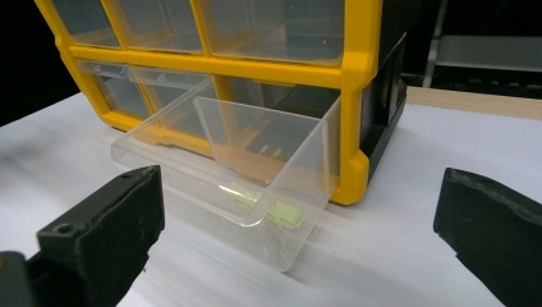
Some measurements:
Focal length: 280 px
Looking at this photo, what's the depth of the spot at pixel (165, 90), in mm?

Approx. 299 mm.

Looking at this photo, what's the depth of the drawer at (256, 173), in mm?

Approx. 254 mm.

Looking at this photo, what's the depth of the spot at pixel (253, 280), in mm?

Approx. 199 mm.

